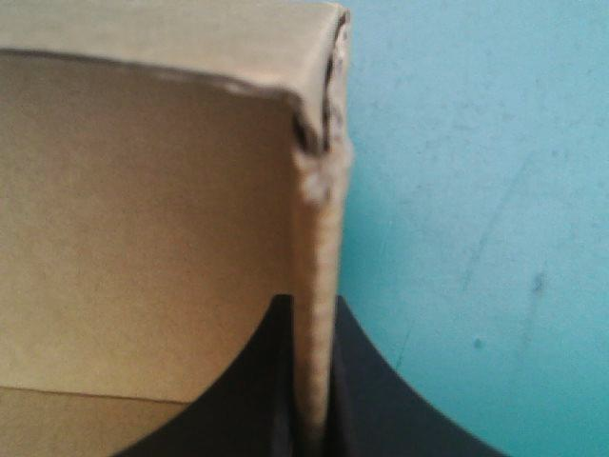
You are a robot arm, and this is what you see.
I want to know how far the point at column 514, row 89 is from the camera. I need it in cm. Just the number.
20.3

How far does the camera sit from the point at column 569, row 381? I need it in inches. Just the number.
8.5

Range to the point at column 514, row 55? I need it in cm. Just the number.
20.1

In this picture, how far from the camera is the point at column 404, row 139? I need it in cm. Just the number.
20.7

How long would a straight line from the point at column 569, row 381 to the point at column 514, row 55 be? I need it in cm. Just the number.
14.7

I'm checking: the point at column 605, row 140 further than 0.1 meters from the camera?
yes

